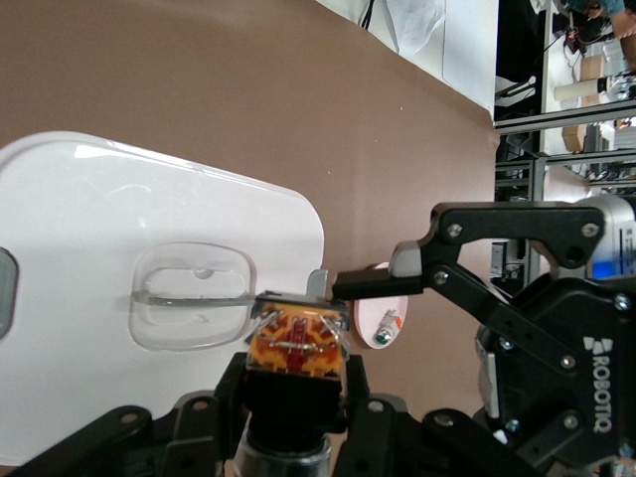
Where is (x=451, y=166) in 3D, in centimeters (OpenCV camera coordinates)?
(35.8, -20.9, 105.3)

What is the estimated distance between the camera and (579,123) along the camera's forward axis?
3.666ft

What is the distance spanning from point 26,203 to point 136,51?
273mm

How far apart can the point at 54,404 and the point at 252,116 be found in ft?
1.410

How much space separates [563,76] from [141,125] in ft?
7.292

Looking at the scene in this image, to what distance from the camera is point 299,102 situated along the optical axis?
0.632 metres

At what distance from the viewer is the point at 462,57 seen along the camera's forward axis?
1.082 meters

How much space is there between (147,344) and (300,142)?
42.2 cm

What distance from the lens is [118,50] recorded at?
428 mm

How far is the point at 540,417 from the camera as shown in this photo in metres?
0.157

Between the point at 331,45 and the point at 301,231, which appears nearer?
the point at 301,231

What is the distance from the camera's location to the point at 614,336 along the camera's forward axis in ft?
0.492

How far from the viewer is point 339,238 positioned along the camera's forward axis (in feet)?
2.363

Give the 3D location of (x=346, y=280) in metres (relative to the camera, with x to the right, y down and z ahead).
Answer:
(0.011, 0.017, 0.170)

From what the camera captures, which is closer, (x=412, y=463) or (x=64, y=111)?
(x=412, y=463)

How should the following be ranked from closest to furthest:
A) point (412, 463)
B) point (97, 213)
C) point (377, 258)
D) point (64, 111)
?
point (412, 463) → point (97, 213) → point (64, 111) → point (377, 258)

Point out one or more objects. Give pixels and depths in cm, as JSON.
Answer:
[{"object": "orange switch", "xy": [295, 343], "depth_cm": 13.2}, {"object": "box", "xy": [90, 239], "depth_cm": 28.1}]

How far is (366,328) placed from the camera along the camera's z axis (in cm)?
78.3
